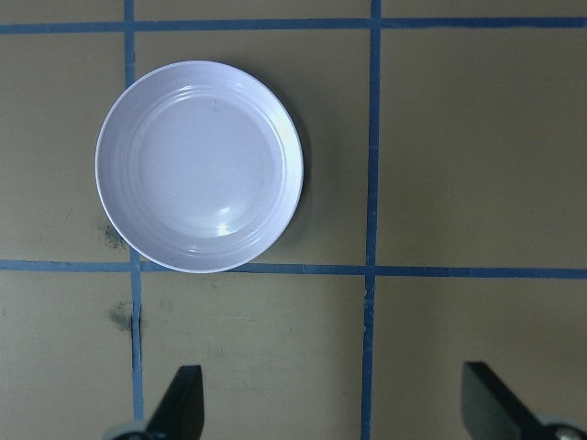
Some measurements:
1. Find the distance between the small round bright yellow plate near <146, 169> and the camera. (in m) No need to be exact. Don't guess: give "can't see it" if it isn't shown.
can't see it
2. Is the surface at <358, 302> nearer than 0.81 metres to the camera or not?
yes
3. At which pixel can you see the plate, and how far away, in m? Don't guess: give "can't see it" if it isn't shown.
<199, 165>, 0.42 metres
